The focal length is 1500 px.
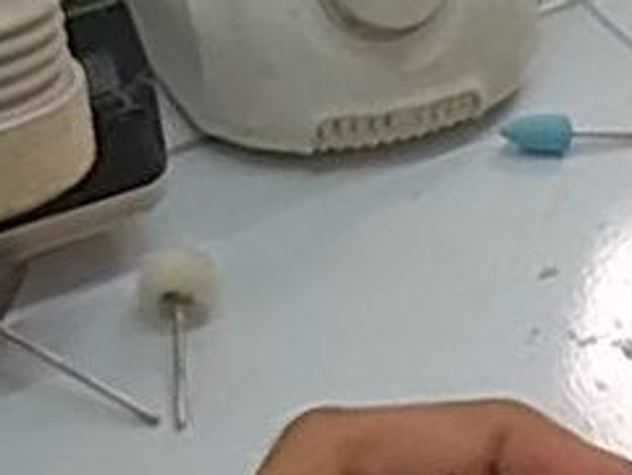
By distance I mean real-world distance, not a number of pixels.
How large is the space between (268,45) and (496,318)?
3.52 inches

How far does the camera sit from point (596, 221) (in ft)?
1.288

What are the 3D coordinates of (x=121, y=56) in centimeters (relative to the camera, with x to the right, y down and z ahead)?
(-4.4, -4.1, 34.4)

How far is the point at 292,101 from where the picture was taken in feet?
1.263

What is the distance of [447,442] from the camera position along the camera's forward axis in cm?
23.8

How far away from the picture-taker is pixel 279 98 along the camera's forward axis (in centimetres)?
38.5

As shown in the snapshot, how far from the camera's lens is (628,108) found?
1.375ft

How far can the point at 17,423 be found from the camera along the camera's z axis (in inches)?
13.64

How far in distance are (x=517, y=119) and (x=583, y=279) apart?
52mm

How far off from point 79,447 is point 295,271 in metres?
0.070

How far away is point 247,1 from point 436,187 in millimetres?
71

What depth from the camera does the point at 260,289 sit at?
1.220 ft

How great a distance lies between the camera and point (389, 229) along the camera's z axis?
0.388 metres

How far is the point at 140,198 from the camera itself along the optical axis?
0.366 meters

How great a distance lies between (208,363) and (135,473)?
0.109ft

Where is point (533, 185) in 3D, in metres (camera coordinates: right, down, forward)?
(0.059, -0.014, 0.401)

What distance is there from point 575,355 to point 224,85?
0.374 ft

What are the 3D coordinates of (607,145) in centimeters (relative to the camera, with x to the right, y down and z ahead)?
(8.0, -2.5, 40.9)
